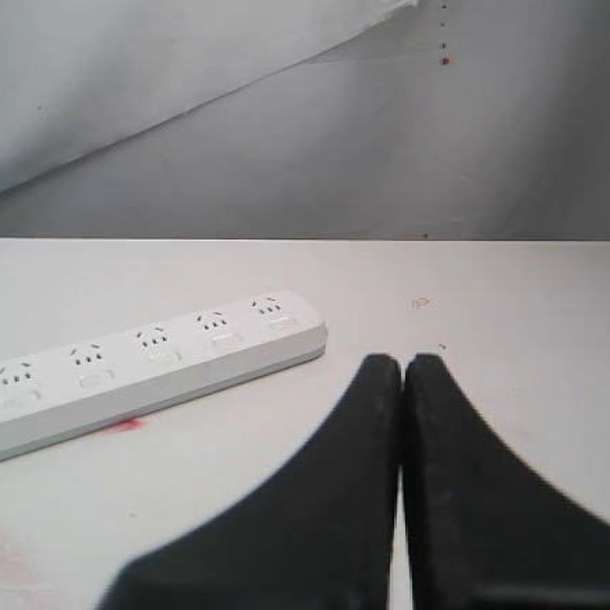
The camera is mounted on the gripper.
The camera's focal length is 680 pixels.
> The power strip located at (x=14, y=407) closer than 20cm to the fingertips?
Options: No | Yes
No
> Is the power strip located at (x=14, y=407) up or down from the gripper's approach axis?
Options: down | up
down
